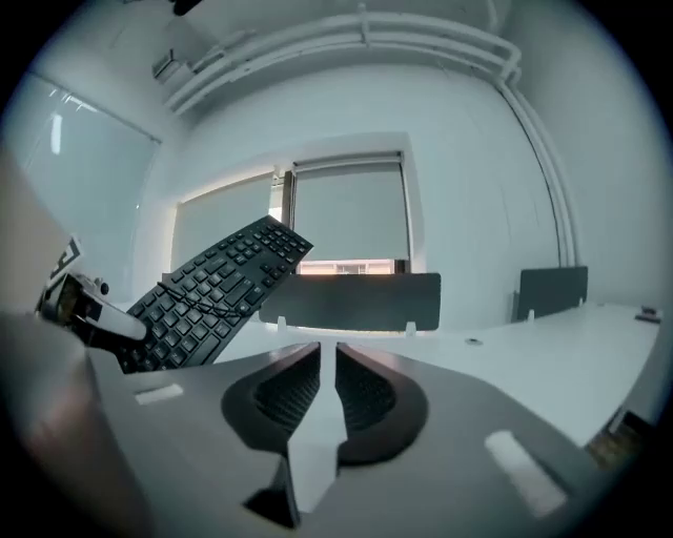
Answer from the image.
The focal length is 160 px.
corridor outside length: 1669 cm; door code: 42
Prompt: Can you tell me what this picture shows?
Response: A fisheye view from a gripper shows a white-walled room with pale desks, dark divider panels, a window with blinds, and a black keyboard held up on the left.

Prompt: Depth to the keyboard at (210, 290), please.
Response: 17.0 centimeters.

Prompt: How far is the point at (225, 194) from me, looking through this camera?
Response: 100.8 centimeters.

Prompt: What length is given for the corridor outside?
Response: The corridor outside is given as 1669 cm long.

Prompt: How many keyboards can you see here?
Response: There is one keyboard.

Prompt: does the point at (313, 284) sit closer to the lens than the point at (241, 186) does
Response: Yep.

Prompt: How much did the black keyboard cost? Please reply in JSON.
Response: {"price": null, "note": "The photo doesn't show what the keyboard cost."}

